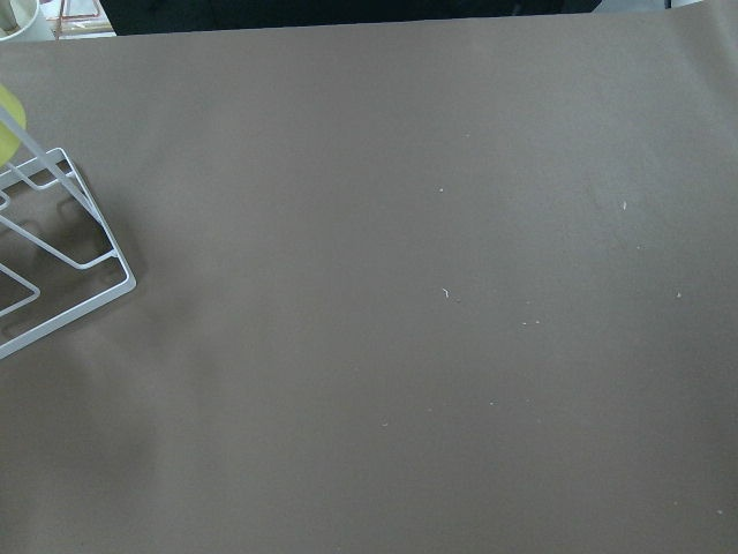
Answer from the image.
- What distance is the spot at <132, 199> from the camera at? No need to be exact.
- The spot at <132, 199> sits about 413 mm away.
- What distance is the spot at <292, 495> from the camera at? No need to be exact.
- The spot at <292, 495> sits about 342 mm away.
- What distance is the spot at <435, 375> from the camera at? No need to be exact.
- The spot at <435, 375> sits about 373 mm away.
- What distance is the spot at <586, 215> from the camera at? No need to be exact.
- The spot at <586, 215> sits about 424 mm away.
- What distance is the spot at <465, 224> from the camera at? No need to be exact.
- The spot at <465, 224> sits about 417 mm away.
- What distance is the spot at <589, 282> from the camera at? No need to be exact.
- The spot at <589, 282> sits about 404 mm away.
